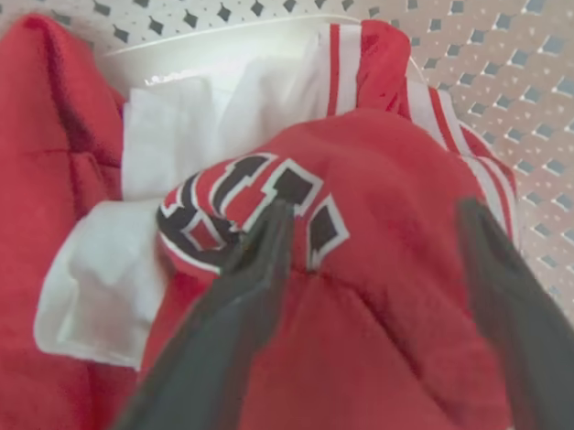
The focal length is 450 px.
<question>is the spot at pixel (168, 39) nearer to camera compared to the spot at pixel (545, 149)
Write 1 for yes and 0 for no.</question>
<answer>0</answer>
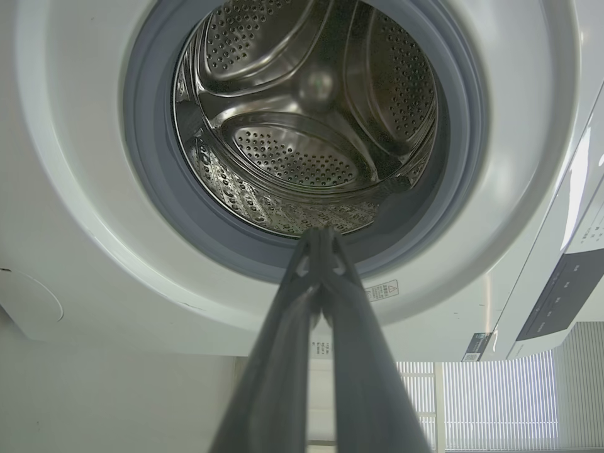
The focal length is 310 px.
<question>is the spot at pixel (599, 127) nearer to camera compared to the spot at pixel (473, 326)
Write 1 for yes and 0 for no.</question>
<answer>1</answer>
